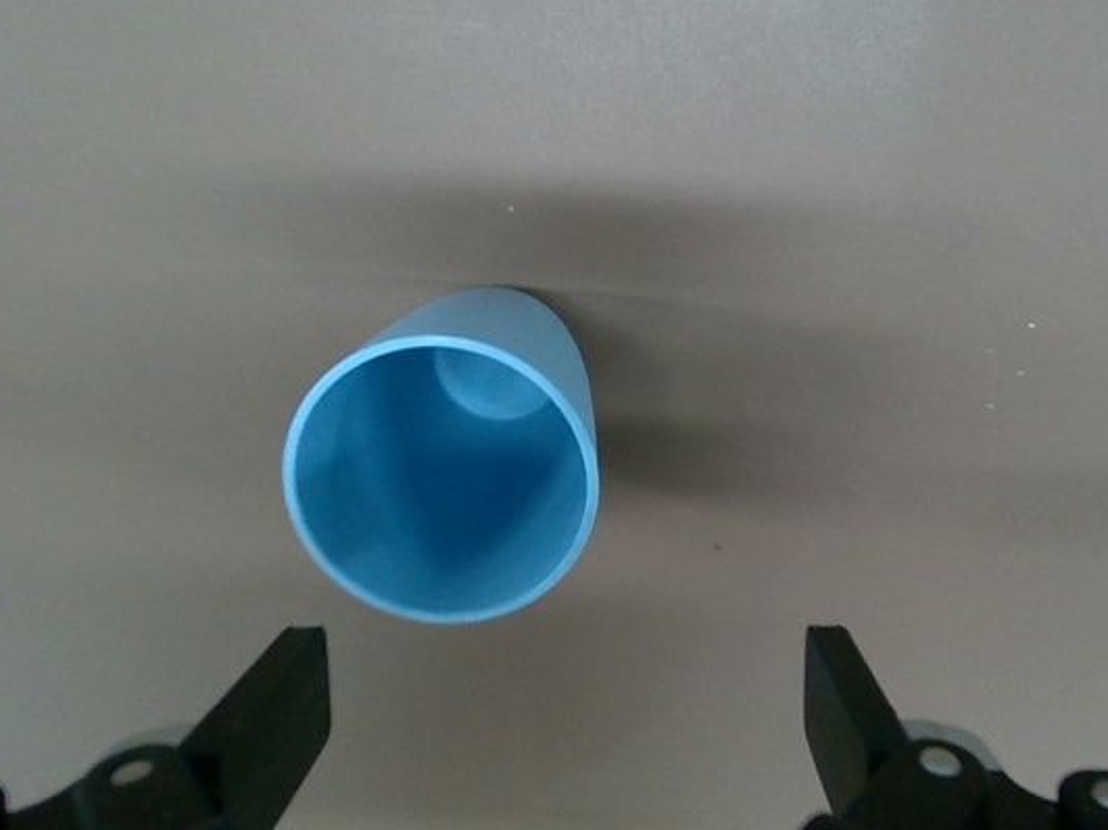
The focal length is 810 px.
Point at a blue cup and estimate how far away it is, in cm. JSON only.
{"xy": [439, 453], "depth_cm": 29.4}
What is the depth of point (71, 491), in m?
0.330
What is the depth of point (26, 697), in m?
0.363
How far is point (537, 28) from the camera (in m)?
0.276
